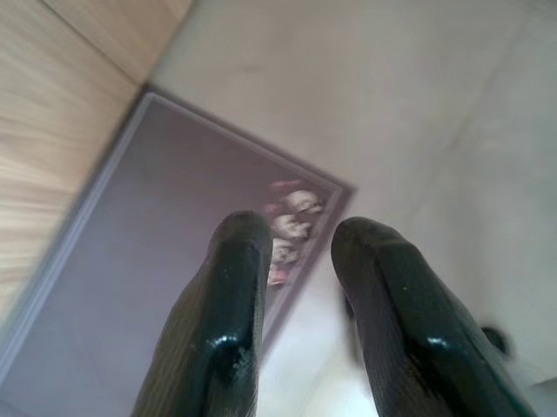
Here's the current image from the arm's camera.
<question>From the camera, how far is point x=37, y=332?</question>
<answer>65.1 cm</answer>
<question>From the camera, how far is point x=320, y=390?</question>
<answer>62.5 cm</answer>
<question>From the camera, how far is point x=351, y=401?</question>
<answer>62.2 cm</answer>
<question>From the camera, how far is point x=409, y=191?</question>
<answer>64.9 cm</answer>
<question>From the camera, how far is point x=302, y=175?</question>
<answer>65.6 cm</answer>
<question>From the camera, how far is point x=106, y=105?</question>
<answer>60.0 cm</answer>
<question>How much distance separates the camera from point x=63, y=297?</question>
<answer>65.6 cm</answer>
